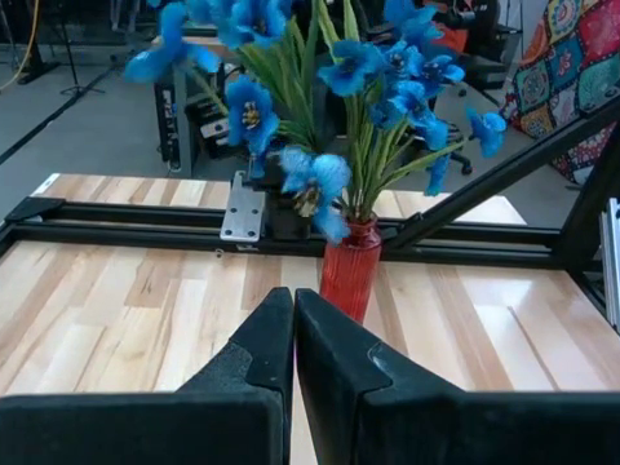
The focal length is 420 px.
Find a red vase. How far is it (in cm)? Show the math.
Location: (351, 266)
Opposite edges: (323, 258), (374, 272)
Size in pixels = √((374 − 323)² + (272 − 258)²) = 53 px
Physical size ≈ 4.9 cm
Distance = focal length × physical size ÷ size in pixels = 420 × 4.9 ÷ 53 = 38.8 cm
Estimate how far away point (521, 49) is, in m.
3.038
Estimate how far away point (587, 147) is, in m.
2.307
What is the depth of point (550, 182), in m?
2.420
